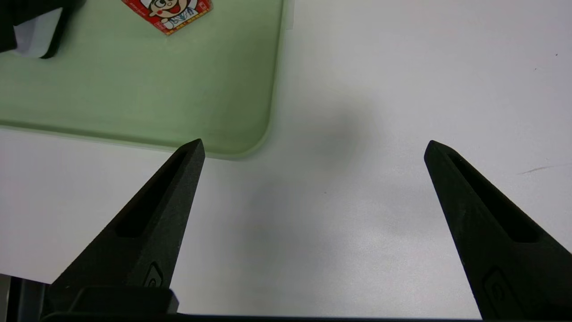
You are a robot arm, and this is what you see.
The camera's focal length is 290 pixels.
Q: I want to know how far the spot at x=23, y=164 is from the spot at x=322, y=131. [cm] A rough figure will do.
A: About 28 centimetres
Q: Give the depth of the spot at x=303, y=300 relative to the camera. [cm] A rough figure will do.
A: About 24 centimetres
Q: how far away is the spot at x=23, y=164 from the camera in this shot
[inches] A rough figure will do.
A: About 11 inches
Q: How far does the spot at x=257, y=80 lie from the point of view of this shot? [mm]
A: About 237 millimetres
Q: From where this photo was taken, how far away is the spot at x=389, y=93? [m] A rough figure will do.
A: About 0.22 metres
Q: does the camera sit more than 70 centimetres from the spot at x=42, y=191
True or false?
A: False
